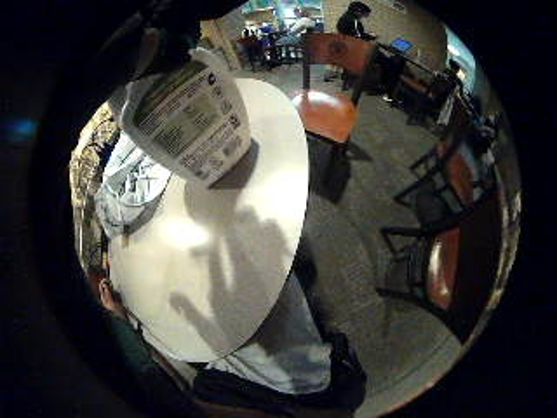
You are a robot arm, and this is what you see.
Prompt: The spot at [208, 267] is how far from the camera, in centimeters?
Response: 12.2 centimeters.

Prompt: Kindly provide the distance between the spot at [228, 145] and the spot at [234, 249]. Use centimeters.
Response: 10.7 centimeters.

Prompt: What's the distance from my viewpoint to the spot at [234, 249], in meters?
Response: 0.125 meters.

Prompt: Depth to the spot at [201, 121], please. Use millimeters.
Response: 83 millimeters.

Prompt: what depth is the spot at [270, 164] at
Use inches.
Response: 5.9 inches.

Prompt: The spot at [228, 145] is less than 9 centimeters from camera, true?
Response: No.

